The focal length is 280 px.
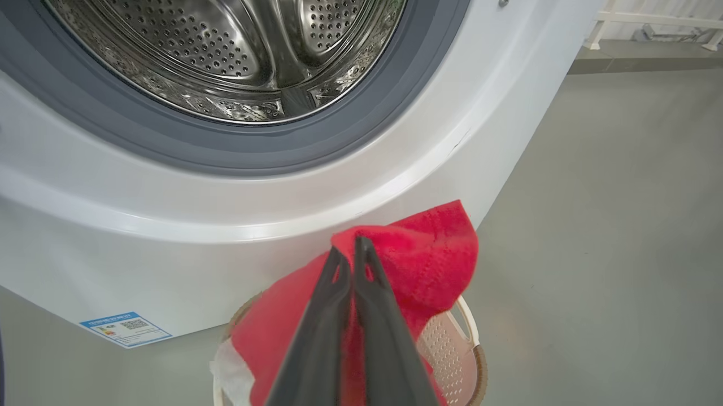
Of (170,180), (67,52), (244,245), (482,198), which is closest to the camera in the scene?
(67,52)

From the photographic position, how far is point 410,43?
237mm

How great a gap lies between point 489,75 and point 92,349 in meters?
0.64

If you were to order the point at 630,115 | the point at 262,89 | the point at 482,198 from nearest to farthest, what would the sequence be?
the point at 482,198 < the point at 262,89 < the point at 630,115

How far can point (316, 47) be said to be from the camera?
0.49 metres

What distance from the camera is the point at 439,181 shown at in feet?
1.10

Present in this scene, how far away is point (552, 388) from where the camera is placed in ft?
1.33

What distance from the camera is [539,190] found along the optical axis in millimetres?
690

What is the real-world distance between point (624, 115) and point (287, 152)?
4.146ft

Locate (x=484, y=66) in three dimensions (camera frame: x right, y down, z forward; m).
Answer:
(0.116, -0.122, 0.255)

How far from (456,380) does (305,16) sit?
57.3cm

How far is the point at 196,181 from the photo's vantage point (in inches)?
10.06

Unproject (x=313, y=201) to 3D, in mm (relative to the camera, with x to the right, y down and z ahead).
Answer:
(-53, 5, 319)

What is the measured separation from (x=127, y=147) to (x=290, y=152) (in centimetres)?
12.7

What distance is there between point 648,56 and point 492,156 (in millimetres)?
1473

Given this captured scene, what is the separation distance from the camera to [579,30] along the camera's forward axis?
0.23m

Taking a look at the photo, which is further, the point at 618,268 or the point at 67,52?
the point at 618,268

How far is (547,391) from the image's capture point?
402 millimetres

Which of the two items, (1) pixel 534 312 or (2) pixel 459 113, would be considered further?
(1) pixel 534 312

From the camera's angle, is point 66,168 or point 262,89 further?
point 262,89

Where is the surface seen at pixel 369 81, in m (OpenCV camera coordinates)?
(0.009, -0.116, 0.276)

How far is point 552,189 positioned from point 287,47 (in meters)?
0.69

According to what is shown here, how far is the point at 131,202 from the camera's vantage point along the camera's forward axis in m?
0.25
